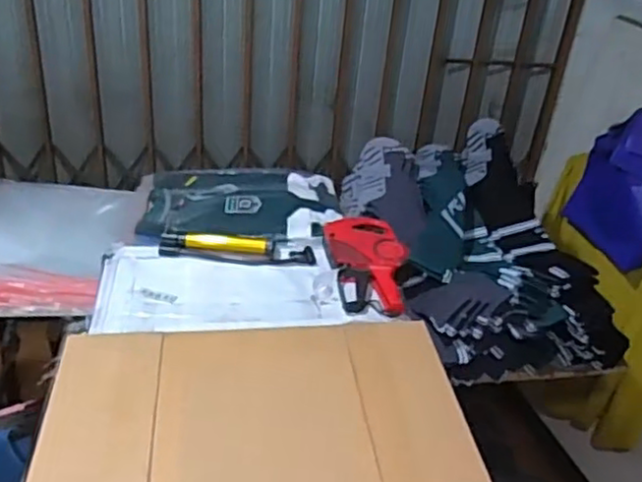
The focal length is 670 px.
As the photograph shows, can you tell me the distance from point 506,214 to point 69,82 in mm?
1407

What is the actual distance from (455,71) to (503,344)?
4.287ft

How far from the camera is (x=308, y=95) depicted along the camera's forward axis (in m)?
2.162

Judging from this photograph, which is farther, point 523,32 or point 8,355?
point 523,32

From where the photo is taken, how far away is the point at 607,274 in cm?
159.0

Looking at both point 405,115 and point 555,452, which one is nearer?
point 555,452

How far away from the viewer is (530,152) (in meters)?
2.314

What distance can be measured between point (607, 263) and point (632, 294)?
0.098 m

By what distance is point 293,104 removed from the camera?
7.120ft

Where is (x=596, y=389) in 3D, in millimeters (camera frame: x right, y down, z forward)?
(665, 355, 1605)

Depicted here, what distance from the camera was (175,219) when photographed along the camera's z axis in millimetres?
1224

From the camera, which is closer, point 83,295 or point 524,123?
point 83,295

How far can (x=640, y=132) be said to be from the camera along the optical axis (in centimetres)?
140.6

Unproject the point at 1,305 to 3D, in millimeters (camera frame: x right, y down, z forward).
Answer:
(-517, 103, 1127)

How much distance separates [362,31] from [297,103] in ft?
1.013

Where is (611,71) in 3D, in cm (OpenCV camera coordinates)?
(86.0, -50.3, 192.2)

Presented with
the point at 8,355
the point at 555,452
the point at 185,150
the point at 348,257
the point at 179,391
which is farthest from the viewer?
the point at 185,150

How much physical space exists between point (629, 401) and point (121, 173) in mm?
1629

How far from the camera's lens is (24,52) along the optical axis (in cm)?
200.8

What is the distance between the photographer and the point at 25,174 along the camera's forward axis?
2.203 metres

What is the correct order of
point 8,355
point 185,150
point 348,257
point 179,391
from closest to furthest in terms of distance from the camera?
point 179,391 < point 348,257 < point 8,355 < point 185,150

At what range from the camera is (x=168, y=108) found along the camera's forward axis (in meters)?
2.127

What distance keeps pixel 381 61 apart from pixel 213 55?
53.3 centimetres
